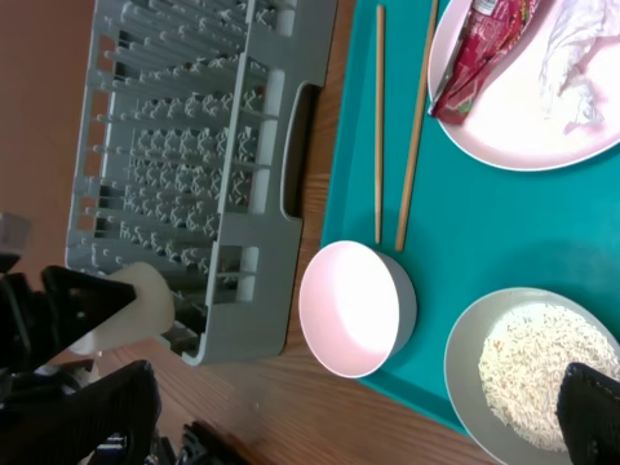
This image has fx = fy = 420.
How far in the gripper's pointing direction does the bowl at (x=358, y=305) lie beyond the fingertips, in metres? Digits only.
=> 0.263
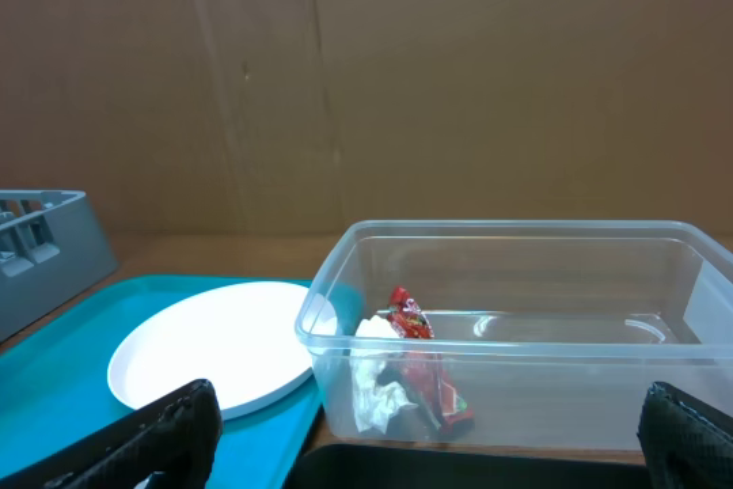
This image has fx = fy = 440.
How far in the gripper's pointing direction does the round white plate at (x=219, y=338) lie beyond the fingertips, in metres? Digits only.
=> 0.263
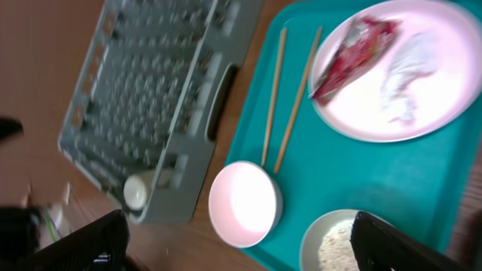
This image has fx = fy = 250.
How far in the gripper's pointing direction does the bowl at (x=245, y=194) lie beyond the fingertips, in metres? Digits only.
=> 0.238
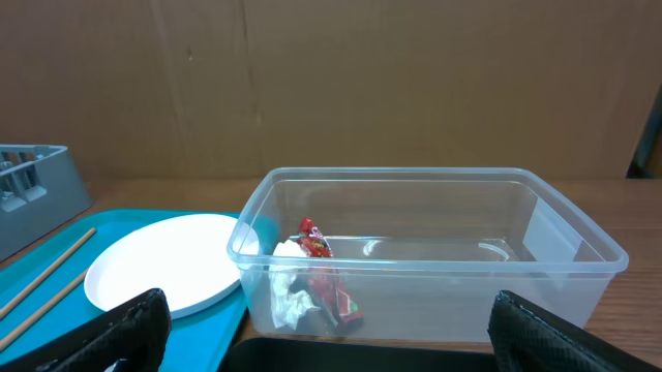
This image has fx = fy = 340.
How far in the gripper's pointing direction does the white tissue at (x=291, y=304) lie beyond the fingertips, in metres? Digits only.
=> 0.147
